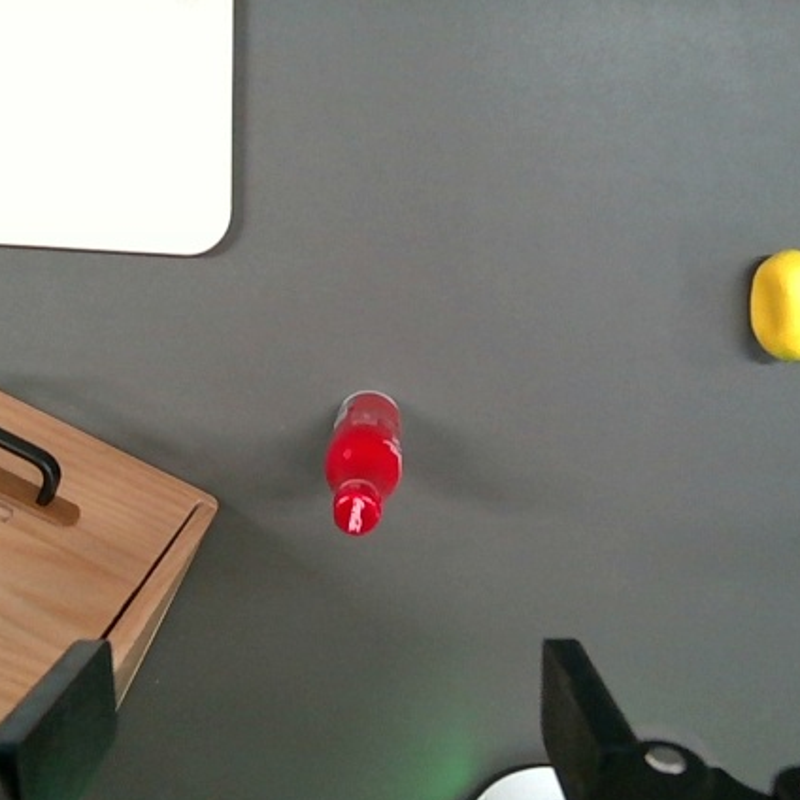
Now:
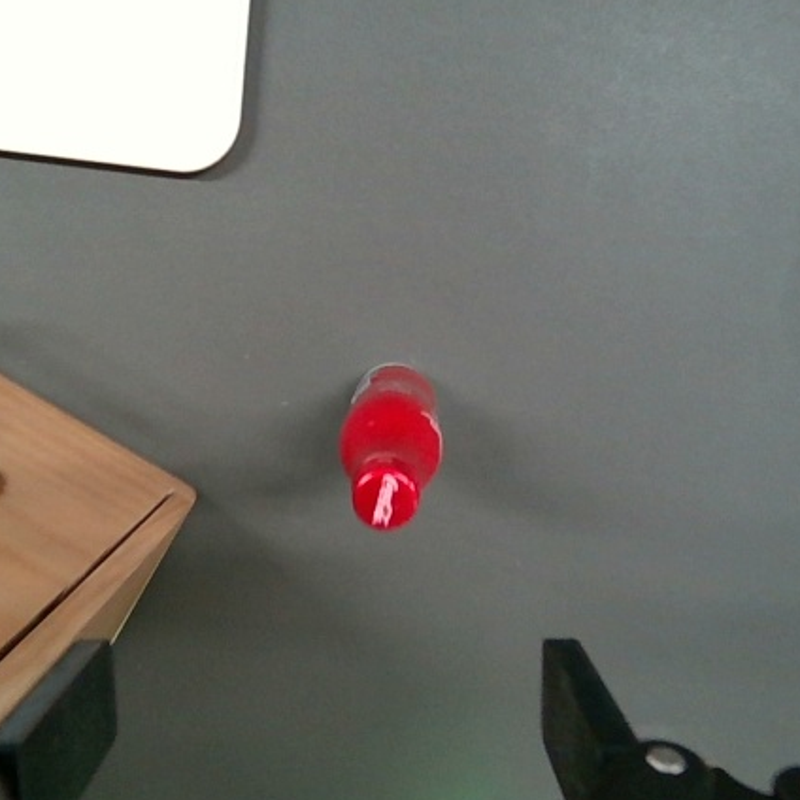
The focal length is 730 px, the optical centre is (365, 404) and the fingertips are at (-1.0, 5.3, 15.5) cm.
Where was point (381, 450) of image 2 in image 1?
[352, 478]
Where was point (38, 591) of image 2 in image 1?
[118, 591]
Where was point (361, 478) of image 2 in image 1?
[339, 498]
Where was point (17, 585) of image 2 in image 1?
[103, 588]
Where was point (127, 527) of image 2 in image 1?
[170, 536]
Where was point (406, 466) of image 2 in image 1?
[371, 489]
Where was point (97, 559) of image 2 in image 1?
[152, 563]
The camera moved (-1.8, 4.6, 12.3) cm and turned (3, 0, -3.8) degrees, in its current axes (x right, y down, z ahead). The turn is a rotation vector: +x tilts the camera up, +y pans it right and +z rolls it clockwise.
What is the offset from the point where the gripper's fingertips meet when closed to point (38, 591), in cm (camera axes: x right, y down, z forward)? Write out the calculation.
Match in image 1: (118, 591)
Lens distortion: small
With the camera's turn undone = (118, 591) rotated by (-3, 0, 3.8) degrees = (101, 615)
Parallax in x = 101 − 38 = 63 px
Pixels from centre = 101 − 365 = -264 px
Depth = (focal length × move right − pixels from centre × move ahead) / parallax = (730 × (-1.8) − (-264) × 12.3) / 63 = (-1314 − (-3247.2)) / 63 = 1933.2 / 63 = 30.7 cm
Right of the camera ≈ -13.9 cm
Down from the camera ≈ 8.0 cm
From the fingertips = (right, down, depth) − fingertips = (-13.9, 8.0, 30.7) − (-1.0, 5.3, 15.5) = (-12.9, 2.7, 15.2) cm
Between the fingers? no
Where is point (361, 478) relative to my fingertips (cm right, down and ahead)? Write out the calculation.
Match in image 1: (339, 498)
Lens distortion: small
With the camera's turn undone = (339, 498) rotated by (-3, 0, 3.8) degrees = (331, 535)
Parallax in y = 535 − 478 = 57 px
Pixels from centre = 535 − 404 = 131 px
Depth = (focal length × move down − pixels from centre × move ahead) / parallax = (730 × 4.6 − 131 × 12.3) / 57 = (3358 − 1611.3) / 57 = 1746.7 / 57 = 30.6 cm
Right of the camera = (x − centre x) × depth / focal length = (361 − 365) × 30.6 / 730 = -0.2 cm
Down from the camera = (y − centre y) × depth / focal length = (478 − 404) × 30.6 / 730 = 3.1 cm
From the fingertips = (right, down, depth) − fingertips = (-0.2, 3.1, 30.6) − (-1.0, 5.3, 15.5) = (0.8, -2.2, 15.1) cm
Between the fingers? no
